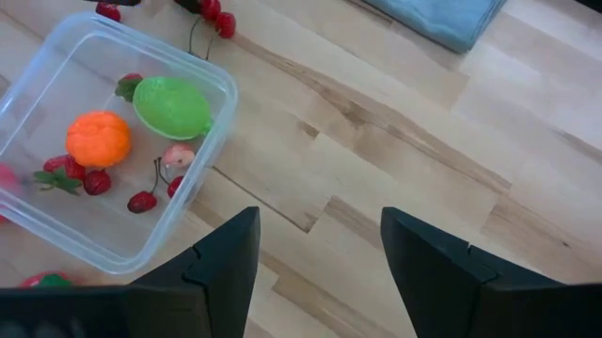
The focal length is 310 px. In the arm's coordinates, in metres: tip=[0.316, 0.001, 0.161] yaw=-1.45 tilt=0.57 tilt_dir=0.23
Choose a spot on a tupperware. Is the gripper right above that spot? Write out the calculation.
Tupperware: at (202, 160)
Spot straight below the gripper: (324, 228)
Offset right in the picture ~ -0.090 m
Offset up in the picture ~ 0.048 m
Picture right, in the arm's axes = (cos(yaw), sin(yaw)) = (cos(-1.45), sin(-1.45)) = (0.121, -0.993)
Picture up, in the arm's axes = (-sin(yaw), cos(yaw)) = (0.993, 0.121)
Move = offset right * picture right + offset up * picture up = -0.090 * (0.121, -0.993) + 0.048 * (0.993, 0.121) = (0.037, 0.095) m
Goal = tip + move = (0.316, 0.001) + (0.037, 0.095) = (0.353, 0.096) m
Length of the move = sqrt(0.037**2 + 0.095**2) = 0.102 m
Lined up (within 0.02 m)? 0.102 >= 0.02, so no
